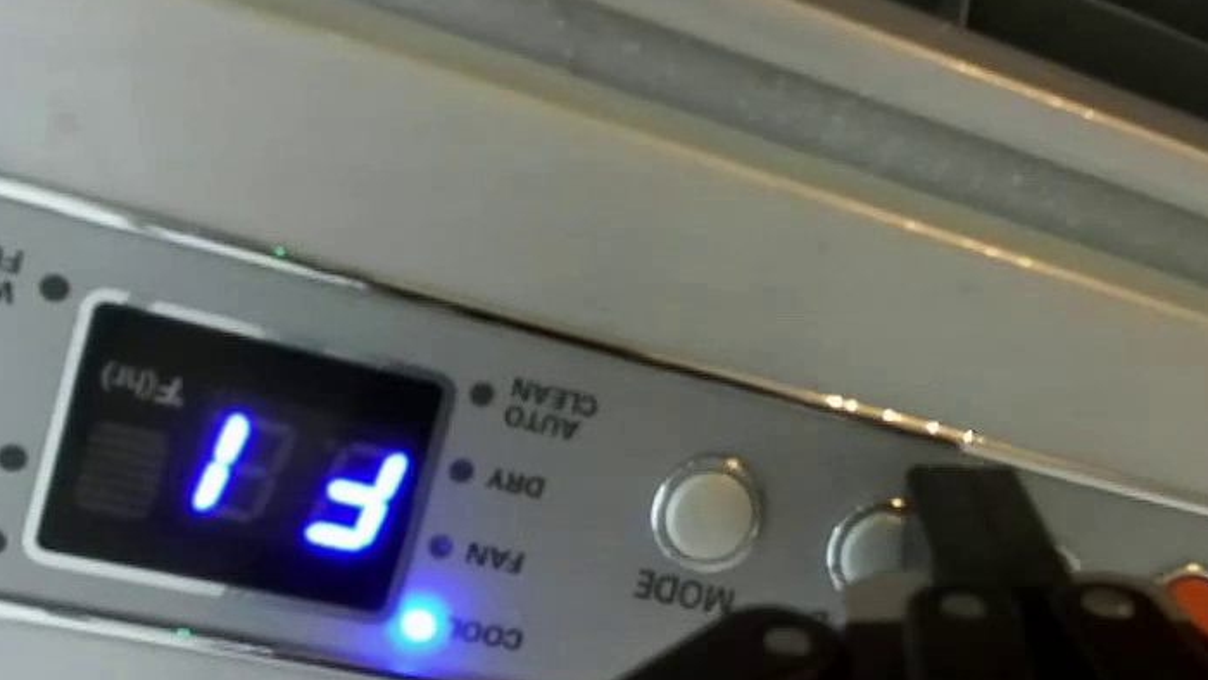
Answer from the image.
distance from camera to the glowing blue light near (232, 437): 0.15 m
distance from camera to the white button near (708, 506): 0.17 m
